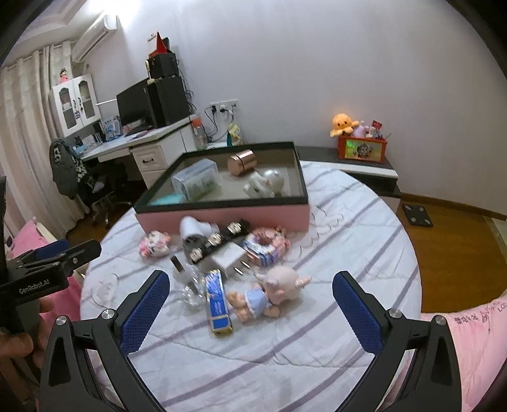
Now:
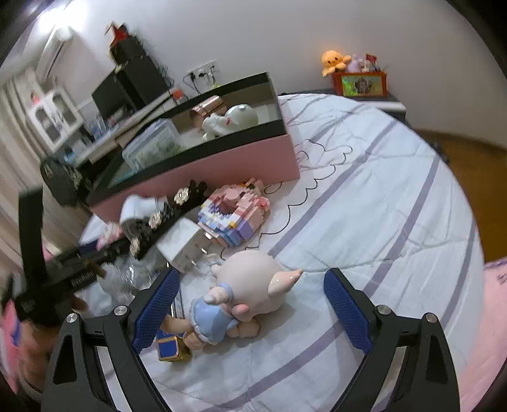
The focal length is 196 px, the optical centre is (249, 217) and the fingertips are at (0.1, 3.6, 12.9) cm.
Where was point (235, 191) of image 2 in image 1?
[271, 232]
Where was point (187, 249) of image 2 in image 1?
[236, 263]
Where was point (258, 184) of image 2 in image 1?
[283, 230]
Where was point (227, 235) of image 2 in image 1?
[266, 258]
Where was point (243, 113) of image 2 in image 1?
[277, 178]
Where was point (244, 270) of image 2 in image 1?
[283, 274]
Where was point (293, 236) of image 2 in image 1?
[303, 264]
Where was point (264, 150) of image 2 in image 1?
[291, 210]
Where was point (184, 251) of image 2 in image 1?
[234, 264]
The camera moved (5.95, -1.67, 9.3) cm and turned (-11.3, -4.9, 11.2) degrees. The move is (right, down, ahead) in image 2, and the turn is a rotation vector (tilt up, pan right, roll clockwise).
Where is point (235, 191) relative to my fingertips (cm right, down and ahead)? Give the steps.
Same point in image 1: (271, 232)
Lens distortion: small
Without the rotation = (271, 232) rotated by (11.3, 4.9, -11.2) degrees = (287, 187)
Disparity in x = 287 - 235 = 52 px
Pixels from centre = 287 - 249 = 38 px
Depth = (focal length × move right - pixels from centre × move ahead) / disparity = (196 × 5.95 - 38 × 9.3) / 52 = (1166.2 - 353.4) / 52 = 812.8 / 52 = 15.6 cm
Right of the camera = (x - centre x) × depth / focal length = (235 - 249) × 15.6 / 196 = -1.1 cm
Down from the camera = (y - centre y) × depth / focal length = (191 - 217) × 15.6 / 196 = -2.1 cm
Offset = (right, down, depth) - fingertips = (-1.1, -2.1, 15.6) - (0.1, 3.6, 12.9) = (-1.2, -5.7, 2.7) cm
Would the fingertips close on that exact spot? no
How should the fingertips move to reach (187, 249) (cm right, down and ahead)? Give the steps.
Same point in image 1: (236, 263)
Lens distortion: small
Without the rotation = (236, 263) rotated by (11.3, 4.9, -11.2) degrees = (258, 224)
Disparity in x = 258 - 187 = 71 px
Pixels from centre = 258 - 249 = 9 px
Depth = (focal length × move right - pixels from centre × move ahead) / disparity = (196 × 5.95 - 9 × 9.3) / 71 = (1166.2 - 83.7) / 71 = 1082.5 / 71 = 15.2 cm
Right of the camera ≈ -5.0 cm
Down from the camera ≈ 2.6 cm
Offset = (right, down, depth) - fingertips = (-5.0, 2.6, 15.2) - (0.1, 3.6, 12.9) = (-5.1, -1.0, 2.3) cm
Would the fingertips close on that exact spot? no
